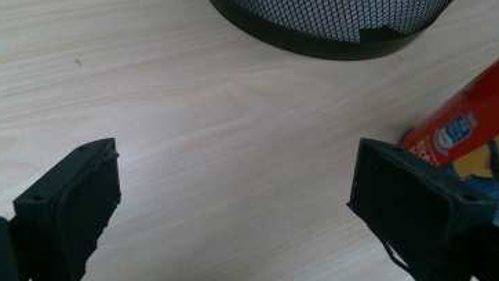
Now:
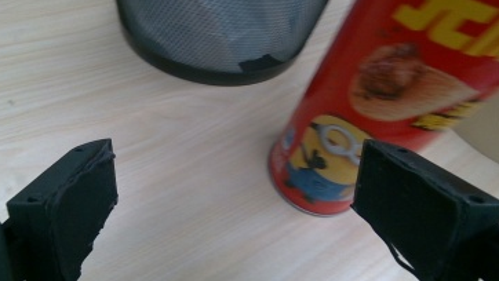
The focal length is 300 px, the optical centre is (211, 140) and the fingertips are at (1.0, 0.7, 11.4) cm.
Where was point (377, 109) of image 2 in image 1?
out of view
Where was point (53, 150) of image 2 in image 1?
[124, 122]
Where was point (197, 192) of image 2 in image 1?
[303, 191]
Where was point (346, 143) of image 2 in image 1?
out of view
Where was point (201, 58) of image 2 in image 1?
[311, 21]
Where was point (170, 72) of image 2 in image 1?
[263, 38]
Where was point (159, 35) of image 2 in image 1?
out of view
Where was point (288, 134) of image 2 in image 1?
[452, 128]
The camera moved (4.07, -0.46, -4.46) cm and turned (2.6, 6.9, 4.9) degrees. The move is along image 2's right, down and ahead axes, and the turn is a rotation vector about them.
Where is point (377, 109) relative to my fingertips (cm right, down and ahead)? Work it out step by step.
In image 1: out of view, so can't triangulate
Depth ~ 12.3 cm
Right of the camera = (x - centre x) * depth / focal length = (377 - 211) * 12.3 / 300 = 6.8 cm
Down from the camera = (y - centre y) * depth / focal length = (109 - 140) * 12.3 / 300 = -1.3 cm
Offset = (right, down, depth) - fingertips = (6.8, -1.3, 12.3) - (1.0, 0.7, 11.4) = (5.8, -2.0, 0.9) cm
Between the fingers? no
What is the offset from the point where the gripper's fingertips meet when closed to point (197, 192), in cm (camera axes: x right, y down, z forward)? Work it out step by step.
In image 1: (303, 191)
Lens distortion: small
With the camera's turn undone = (303, 191) rotated by (-2.6, -6.9, -4.9) degrees = (270, 197)
Disparity in x = 270 - 197 = 73 px
Pixels from centre = 270 - 211 = 59 px
Depth = (focal length * move right - pixels from centre * move ahead) / disparity = (300 * 4.07 - 59 * (-4.46)) / 73 = (1221 - (-263.14)) / 73 = 1484.14 / 73 = 20.3 cm
Right of the camera = (x - centre x) * depth / focal length = (197 - 211) * 20.3 / 300 = -0.9 cm
Down from the camera = (y - centre y) * depth / focal length = (192 - 140) * 20.3 / 300 = 3.5 cm
Offset = (right, down, depth) - fingertips = (-0.9, 3.5, 20.3) - (1.0, 0.7, 11.4) = (-1.9, 2.8, 8.9) cm
Between the fingers? no
